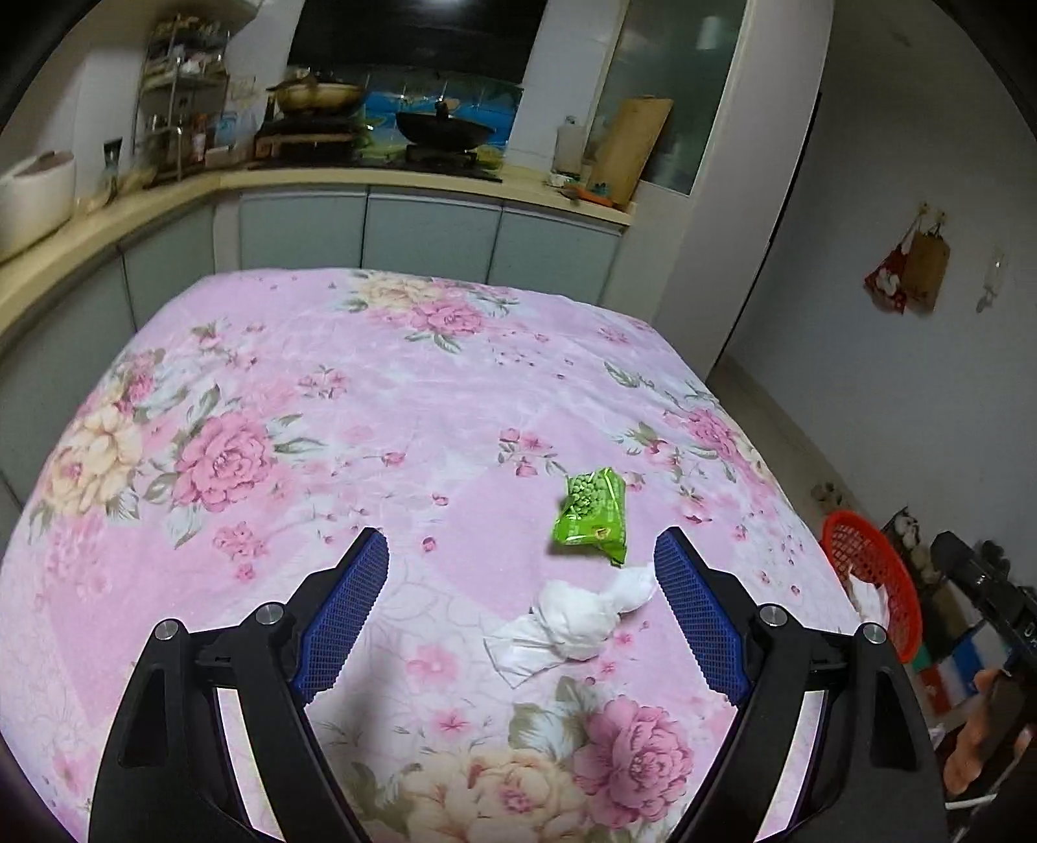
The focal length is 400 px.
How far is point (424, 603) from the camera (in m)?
0.18
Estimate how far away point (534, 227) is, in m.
1.01
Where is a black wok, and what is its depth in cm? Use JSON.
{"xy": [444, 133], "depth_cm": 89.9}
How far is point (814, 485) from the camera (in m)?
1.57
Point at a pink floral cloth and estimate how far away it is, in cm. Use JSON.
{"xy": [279, 414], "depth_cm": 24.6}
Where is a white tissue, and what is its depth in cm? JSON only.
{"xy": [570, 622], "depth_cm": 17.3}
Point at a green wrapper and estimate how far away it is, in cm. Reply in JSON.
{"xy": [592, 516], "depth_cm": 22.4}
